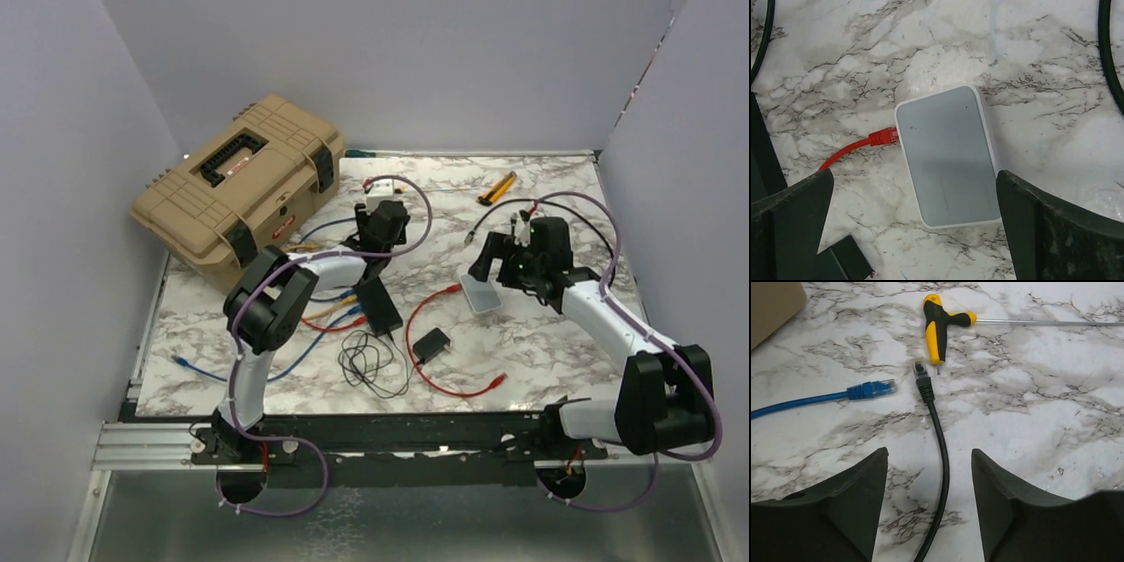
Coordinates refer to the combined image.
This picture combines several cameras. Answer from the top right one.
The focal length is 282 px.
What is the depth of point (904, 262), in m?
0.263
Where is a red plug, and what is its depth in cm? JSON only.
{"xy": [882, 136], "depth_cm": 23.7}
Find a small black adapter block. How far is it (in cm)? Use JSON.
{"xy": [839, 274], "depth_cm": 25.4}
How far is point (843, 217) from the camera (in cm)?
28.5
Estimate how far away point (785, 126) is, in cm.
30.1
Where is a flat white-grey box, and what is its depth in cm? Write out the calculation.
Pixel: (947, 156)
Endpoints: (938, 93), (971, 225)
Span in the image = √((971 − 938)² + (225 − 93)²) = 136 px
Real span ≈ 10.1 cm
Depth = focal length × real span / span in the image = 282 × 10.1 / 136 = 20.9 cm
